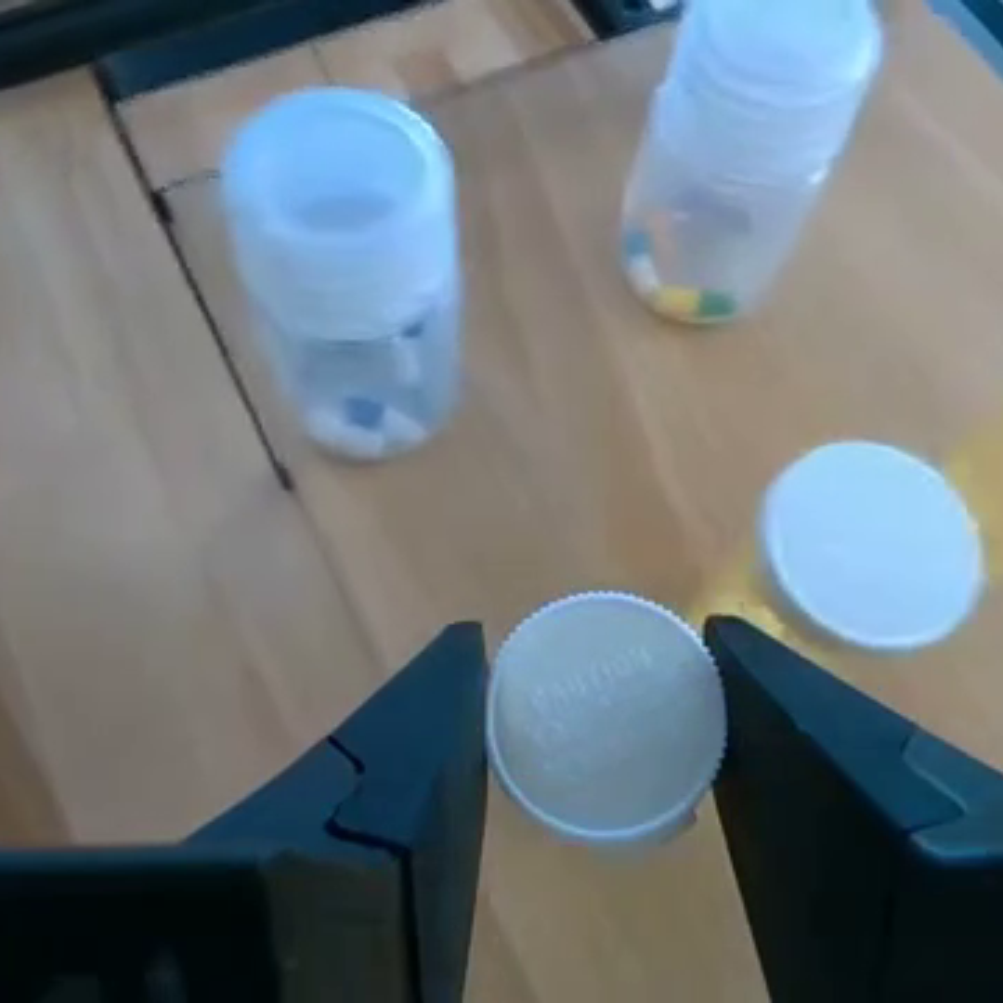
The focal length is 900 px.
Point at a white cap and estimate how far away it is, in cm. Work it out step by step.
Pixel: (605, 720)
Edges: (607, 594), (607, 845)
Span in pixels = 845 - 594 = 251 px
Physical span ~ 2.6 cm
Distance = focal length * physical span / span in pixels = 900 * 2.6 / 251 = 9.3 cm
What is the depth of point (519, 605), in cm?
16.3
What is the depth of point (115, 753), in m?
0.286
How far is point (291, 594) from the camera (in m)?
0.310
